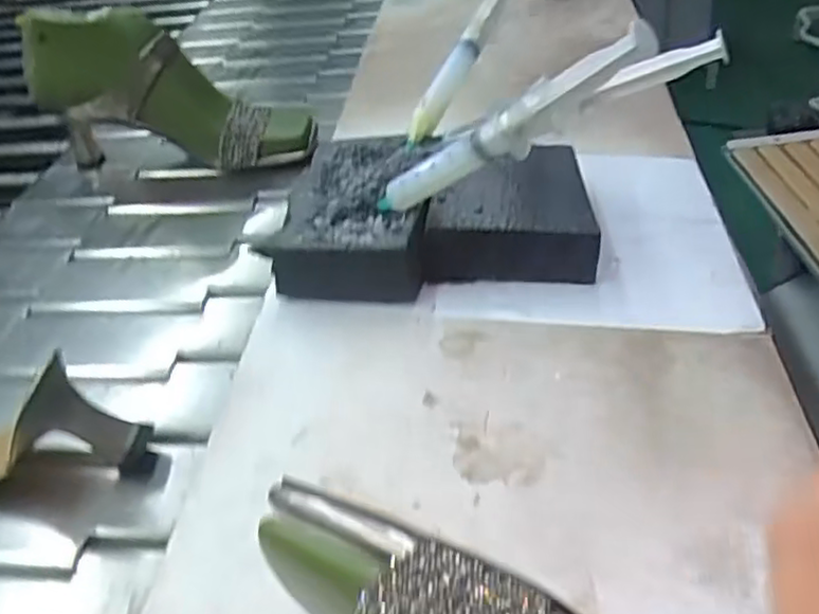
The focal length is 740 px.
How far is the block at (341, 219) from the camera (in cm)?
42.5
